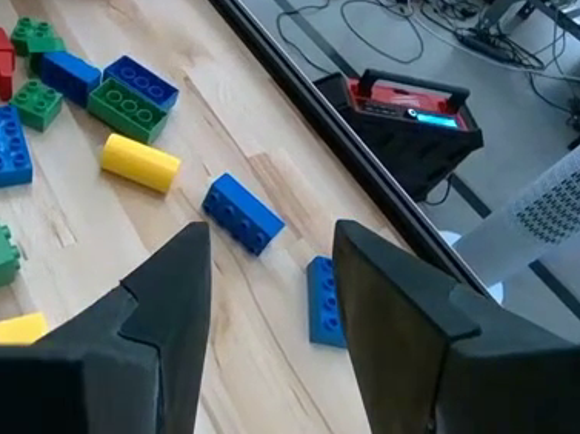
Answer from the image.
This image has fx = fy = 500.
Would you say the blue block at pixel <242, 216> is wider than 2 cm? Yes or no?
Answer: yes
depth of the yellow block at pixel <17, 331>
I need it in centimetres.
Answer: Looks like 28.6 cm.
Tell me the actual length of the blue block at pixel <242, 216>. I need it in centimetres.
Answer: 6.1 cm or so.
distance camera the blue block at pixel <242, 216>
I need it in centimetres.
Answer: Its depth is about 39.1 cm.
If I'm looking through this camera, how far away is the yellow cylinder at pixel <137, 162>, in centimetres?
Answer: Roughly 39.7 cm.
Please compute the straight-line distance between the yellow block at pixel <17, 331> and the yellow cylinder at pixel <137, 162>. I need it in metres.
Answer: It's about 0.156 m.
